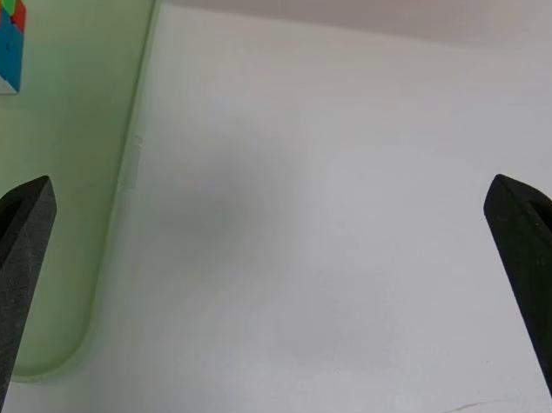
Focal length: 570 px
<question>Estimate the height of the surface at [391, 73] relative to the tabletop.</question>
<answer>about 0.0 in</answer>
